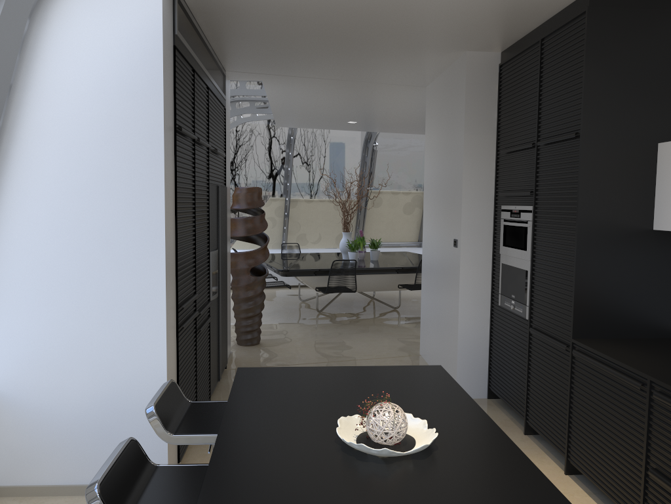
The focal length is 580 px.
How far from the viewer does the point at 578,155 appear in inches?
136

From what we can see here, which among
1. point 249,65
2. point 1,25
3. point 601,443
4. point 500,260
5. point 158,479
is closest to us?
point 158,479

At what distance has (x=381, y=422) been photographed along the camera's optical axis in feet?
6.89

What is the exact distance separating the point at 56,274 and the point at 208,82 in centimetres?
208

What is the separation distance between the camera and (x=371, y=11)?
3785mm

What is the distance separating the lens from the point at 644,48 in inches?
134

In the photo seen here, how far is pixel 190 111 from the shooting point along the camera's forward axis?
3877 mm

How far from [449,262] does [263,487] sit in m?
3.82

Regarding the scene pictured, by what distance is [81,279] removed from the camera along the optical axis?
3.18m

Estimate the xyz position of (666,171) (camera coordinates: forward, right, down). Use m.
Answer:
(3.38, 1.93, -0.47)

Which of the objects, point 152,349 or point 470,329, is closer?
point 152,349

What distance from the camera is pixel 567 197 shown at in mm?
3606

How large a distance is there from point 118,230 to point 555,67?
288 cm

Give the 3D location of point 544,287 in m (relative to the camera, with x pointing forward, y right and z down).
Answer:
(3.92, 1.41, 0.24)

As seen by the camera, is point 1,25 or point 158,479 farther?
point 1,25

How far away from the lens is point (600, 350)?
325 cm

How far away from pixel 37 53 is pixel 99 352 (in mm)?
1631

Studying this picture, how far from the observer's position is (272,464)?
178cm

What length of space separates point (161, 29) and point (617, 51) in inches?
102

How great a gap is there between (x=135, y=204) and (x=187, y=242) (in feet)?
2.28

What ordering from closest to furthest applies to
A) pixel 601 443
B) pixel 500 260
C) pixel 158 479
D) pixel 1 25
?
1. pixel 158 479
2. pixel 1 25
3. pixel 601 443
4. pixel 500 260

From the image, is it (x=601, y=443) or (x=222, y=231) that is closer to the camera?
(x=601, y=443)

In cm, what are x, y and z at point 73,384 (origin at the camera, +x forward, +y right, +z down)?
(323, -145, 73)
